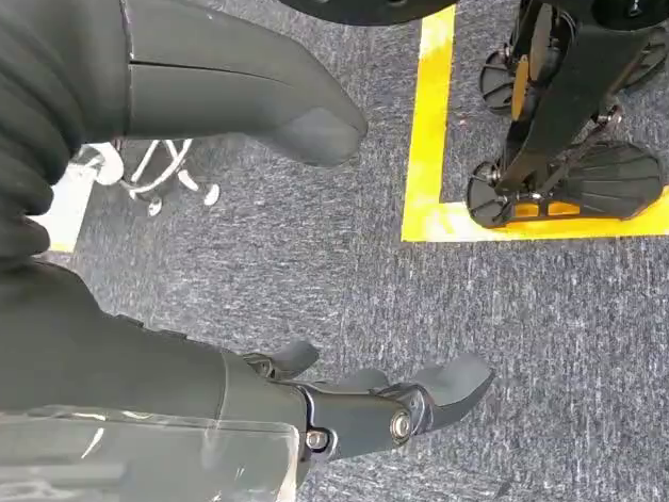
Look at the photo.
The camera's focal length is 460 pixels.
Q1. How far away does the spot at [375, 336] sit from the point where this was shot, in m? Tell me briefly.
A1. Roughly 0.720 m from the viewpoint.

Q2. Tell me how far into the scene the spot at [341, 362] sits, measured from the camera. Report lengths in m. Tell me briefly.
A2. Somewhere near 0.746 m.

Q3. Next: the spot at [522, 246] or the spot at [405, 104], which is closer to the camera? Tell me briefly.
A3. Going with the spot at [522, 246].

